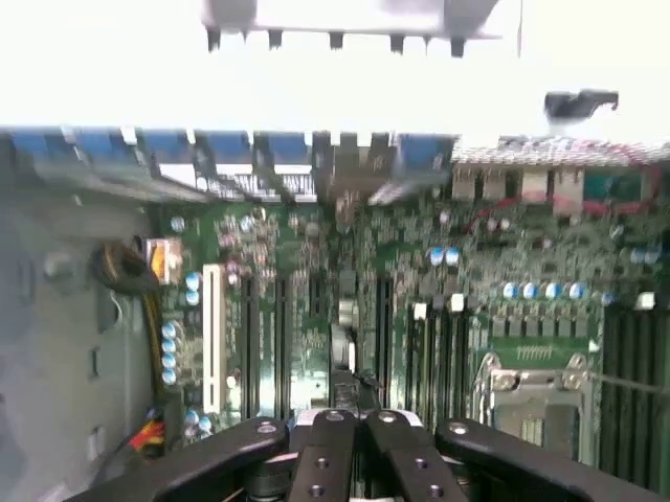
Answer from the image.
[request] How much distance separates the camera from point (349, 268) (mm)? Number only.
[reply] 252
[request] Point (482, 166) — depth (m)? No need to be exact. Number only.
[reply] 0.22
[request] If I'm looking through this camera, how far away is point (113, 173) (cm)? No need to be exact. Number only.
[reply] 14
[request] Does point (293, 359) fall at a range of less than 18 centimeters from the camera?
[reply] nope
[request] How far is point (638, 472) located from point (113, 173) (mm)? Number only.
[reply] 337
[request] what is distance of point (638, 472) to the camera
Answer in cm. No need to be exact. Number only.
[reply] 26
